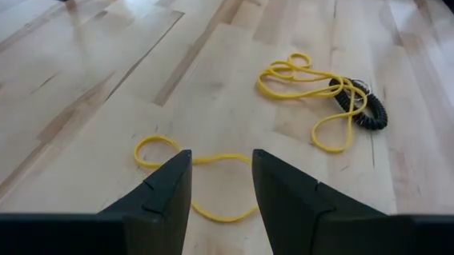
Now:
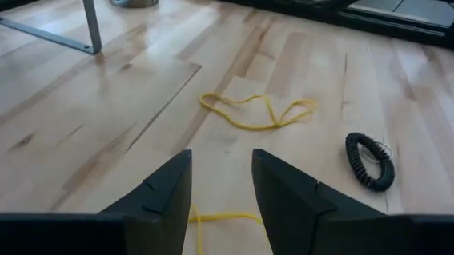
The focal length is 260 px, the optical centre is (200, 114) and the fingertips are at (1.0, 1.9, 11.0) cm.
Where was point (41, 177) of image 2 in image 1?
[13, 127]
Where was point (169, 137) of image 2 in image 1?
[151, 86]
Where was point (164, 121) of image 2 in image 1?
[145, 69]
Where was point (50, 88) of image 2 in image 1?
[17, 36]
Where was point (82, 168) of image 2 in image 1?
[58, 118]
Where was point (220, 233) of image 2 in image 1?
[209, 175]
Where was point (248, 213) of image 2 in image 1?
[237, 155]
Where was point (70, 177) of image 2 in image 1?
[44, 127]
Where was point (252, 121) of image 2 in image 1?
[240, 67]
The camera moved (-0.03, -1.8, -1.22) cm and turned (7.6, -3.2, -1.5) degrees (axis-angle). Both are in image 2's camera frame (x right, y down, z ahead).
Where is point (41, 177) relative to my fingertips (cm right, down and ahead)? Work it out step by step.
Same point in image 1: (13, 127)
Lens distortion: small
With the camera's turn undone = (13, 127) rotated by (-7.6, 3.2, 1.5) degrees = (31, 156)
Shift in y = 156 - 177 = -21 px
Pixels from centre = 156 - 114 = 42 px
Depth = (focal length · move down - pixels from centre · move ahead) / shift = (260 · (-1.8) - 42 · (-1.22)) / (-21) = (-468 - (-51.24)) / (-21) = -416.76 / (-21) = 19.8 cm
Right of the camera ≈ -12.2 cm
Down from the camera ≈ 4.9 cm
Offset = (right, down, depth) - fingertips = (-12.2, 4.9, 19.8) - (1.0, 1.9, 11.0) = (-13.2, 3.0, 8.8) cm
Between the fingers? no
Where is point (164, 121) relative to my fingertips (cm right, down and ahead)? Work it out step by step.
Same point in image 1: (145, 69)
Lens distortion: small
With the camera's turn undone = (145, 69) rotated by (-7.6, 3.2, 1.5) degrees = (161, 103)
Shift in y = 103 - 121 = -18 px
Pixels from centre = 103 - 114 = -11 px
Depth = (focal length · move down - pixels from centre · move ahead) / shift = (260 · (-1.8) - (-11) · (-1.22)) / (-18) = (-468 - 13.42) / (-18) = -481.42 / (-18) = 26.7 cm
Right of the camera = (x - centre x) · depth / focal length = (164 - 200) · 26.7 / 260 = -3.7 cm
Down from the camera = (y - centre y) · depth / focal length = (121 - 114) · 26.7 / 260 = 0.7 cm
Offset = (right, down, depth) - fingertips = (-3.7, 0.7, 26.7) - (1.0, 1.9, 11.0) = (-4.7, -1.2, 15.7) cm
Between the fingers? no
